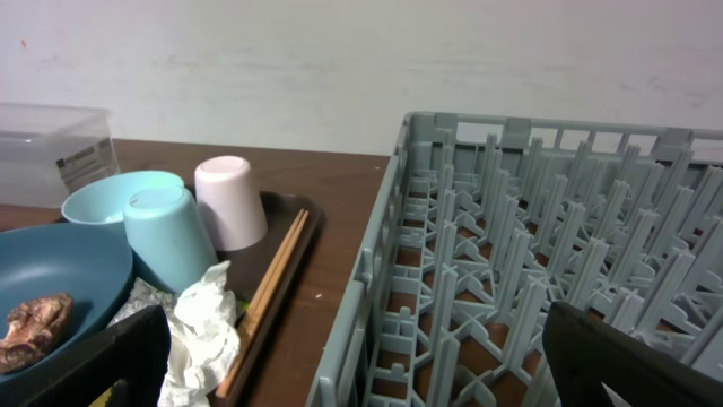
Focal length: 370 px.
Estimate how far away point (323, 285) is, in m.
0.350
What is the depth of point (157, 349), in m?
0.092
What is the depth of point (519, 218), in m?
0.446
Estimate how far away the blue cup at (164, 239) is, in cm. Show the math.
Actual size ≈ 6.0 cm
Edge pixels: (135, 252), (202, 224)
Apparent size = √((202 − 135)² + (252 − 224)²) = 73 px
Depth = focal length × actual size ÷ apparent size = 370 × 6.0 ÷ 73 = 30.4 cm
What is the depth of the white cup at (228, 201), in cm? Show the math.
Actual size ≈ 10.0 cm
Edge pixels: (216, 157), (242, 248)
Apparent size = √((242 − 216)² + (248 − 157)²) = 95 px
Depth = focal length × actual size ÷ apparent size = 370 × 10.0 ÷ 95 = 38.9 cm
